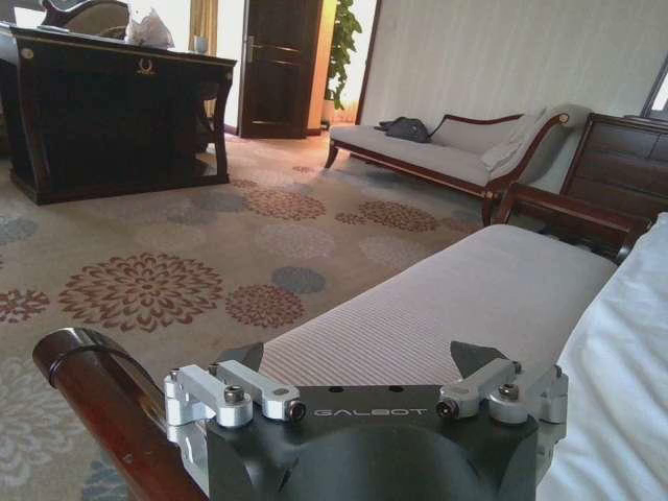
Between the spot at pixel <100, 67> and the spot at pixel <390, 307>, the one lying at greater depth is the spot at pixel <100, 67>.
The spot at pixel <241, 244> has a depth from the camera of 2.06 metres.
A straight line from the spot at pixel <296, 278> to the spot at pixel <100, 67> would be 1.44 metres long.
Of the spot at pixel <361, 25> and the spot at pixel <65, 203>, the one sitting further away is the spot at pixel <361, 25>.
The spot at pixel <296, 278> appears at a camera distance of 1.85 metres.
